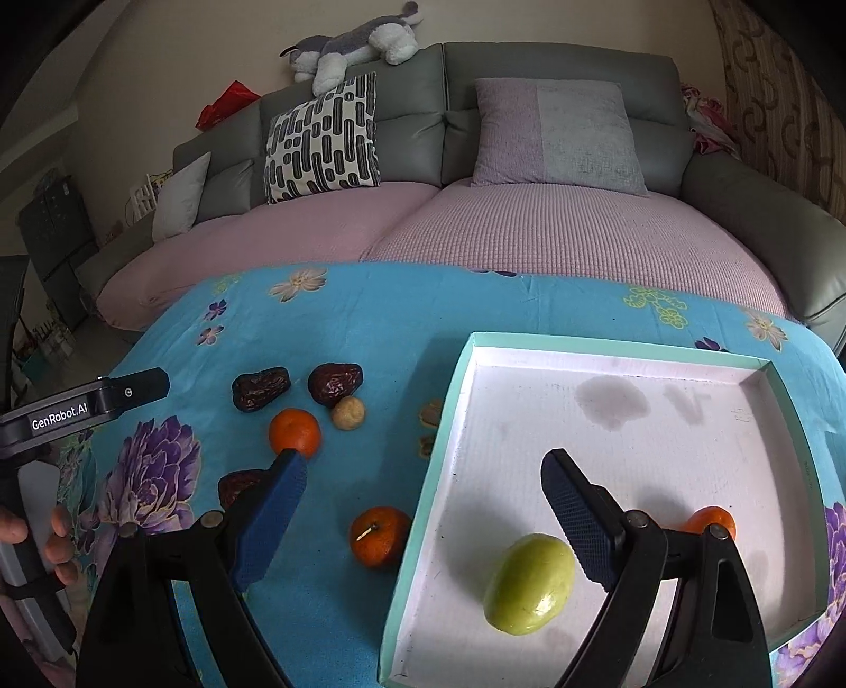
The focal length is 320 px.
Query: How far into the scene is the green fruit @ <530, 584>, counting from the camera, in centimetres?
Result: The camera is 10.4 centimetres from the green fruit @ <530, 584>.
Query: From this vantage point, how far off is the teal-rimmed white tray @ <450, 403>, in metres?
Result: About 0.193 metres.
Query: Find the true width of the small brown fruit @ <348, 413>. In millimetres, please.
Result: I'd estimate 27 millimetres.
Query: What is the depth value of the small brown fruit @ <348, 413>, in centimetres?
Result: It's roughly 22.0 centimetres from the lens.
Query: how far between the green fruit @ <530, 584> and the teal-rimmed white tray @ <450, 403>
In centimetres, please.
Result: roughly 11.4 centimetres
